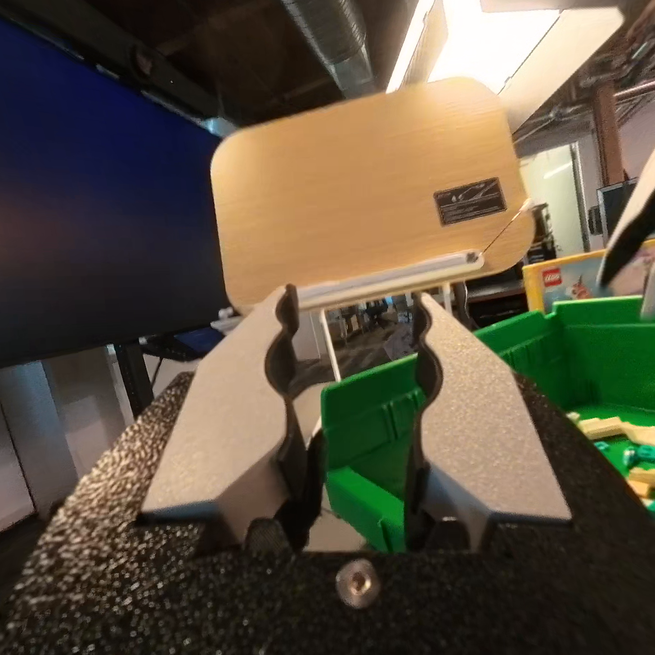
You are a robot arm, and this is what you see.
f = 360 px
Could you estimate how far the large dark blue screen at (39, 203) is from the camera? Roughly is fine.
Close to 110 cm.
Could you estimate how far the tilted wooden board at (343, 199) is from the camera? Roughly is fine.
Close to 41 cm.
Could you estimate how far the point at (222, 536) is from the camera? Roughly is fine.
Close to 6 cm.
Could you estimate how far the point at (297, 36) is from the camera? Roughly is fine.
Close to 321 cm.
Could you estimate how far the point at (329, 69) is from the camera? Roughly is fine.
Close to 308 cm.
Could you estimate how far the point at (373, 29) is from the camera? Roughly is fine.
Close to 311 cm.
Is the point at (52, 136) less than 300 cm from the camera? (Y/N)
Y
